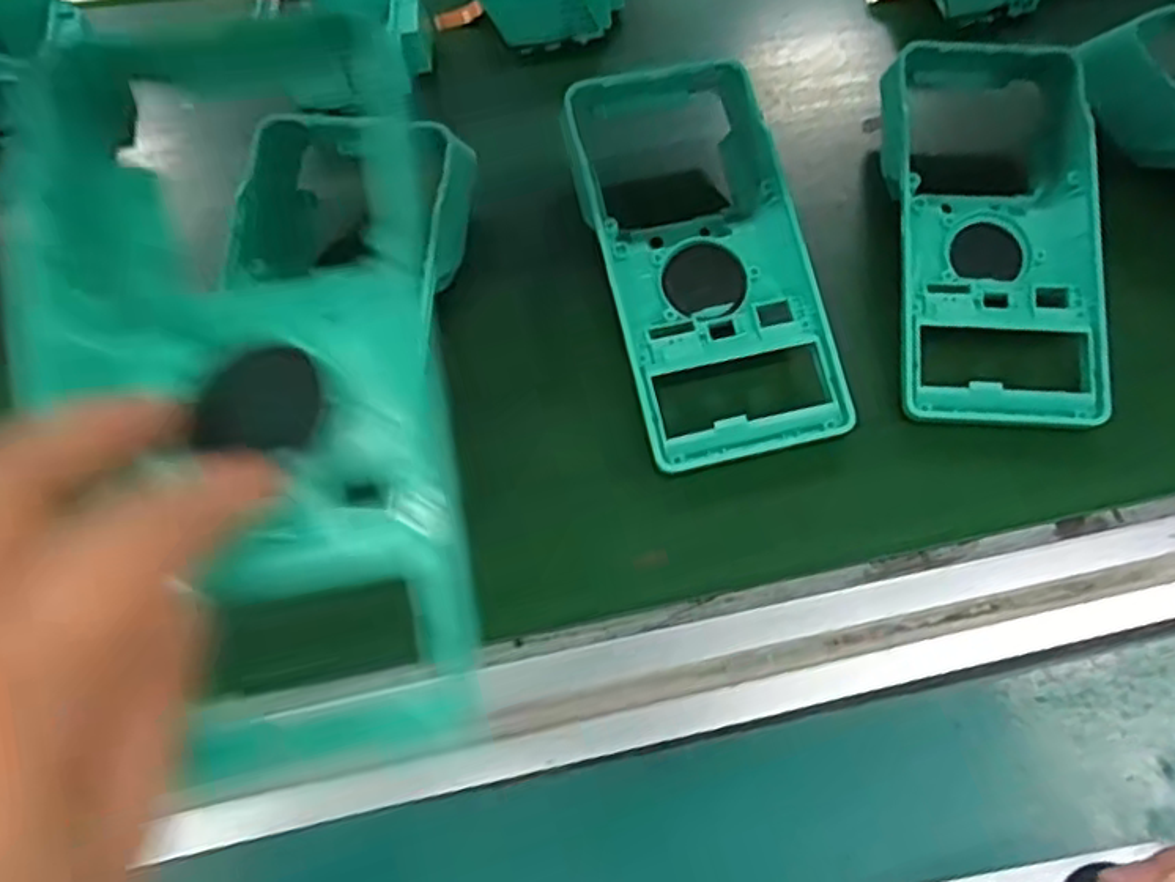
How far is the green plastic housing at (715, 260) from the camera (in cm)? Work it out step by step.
Edge pixels: (647, 70), (760, 455)
Real span ≈ 16.4 cm
Span in the image = sqrt((760 - 647)^2 + (455 - 70)^2) = 401 px
Focal length ≈ 890 px
Distance = focal length * real span / span in the image = 890 * 16.4 / 401 = 36.4 cm
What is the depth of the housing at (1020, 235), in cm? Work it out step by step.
Edge pixels: (983, 44), (1008, 426)
Real span ≈ 15.8 cm
Span in the image = sqrt((1008 - 983)^2 + (426 - 44)^2) = 383 px
Distance = focal length * real span / span in the image = 890 * 15.8 / 383 = 36.7 cm
